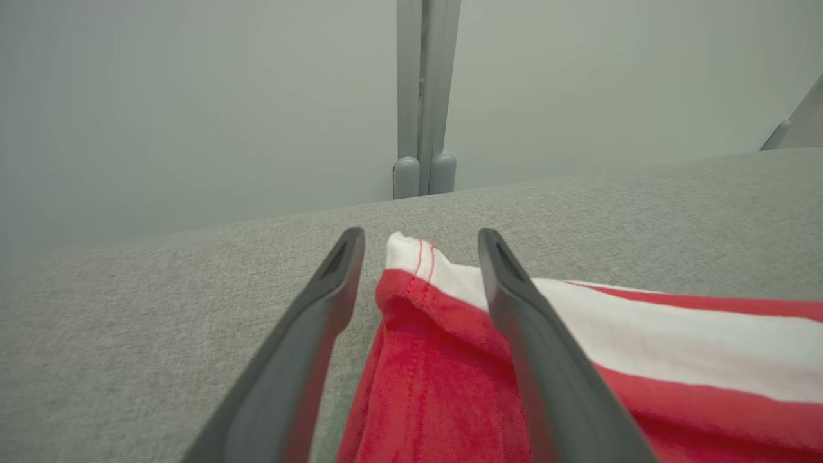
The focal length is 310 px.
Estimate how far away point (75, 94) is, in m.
0.32
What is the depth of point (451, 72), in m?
0.42
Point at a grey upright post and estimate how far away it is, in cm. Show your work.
Position in the image: (429, 96)
Opposite edges: (397, 99), (448, 100)
Apparent span = sqrt((448 - 397)**2 + (100 - 99)**2) = 51 px
Real span ~ 7.4 cm
Distance from the camera = focal length * real span / apparent span = 310 * 7.4 / 51 = 45.0 cm
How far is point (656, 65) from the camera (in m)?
0.49
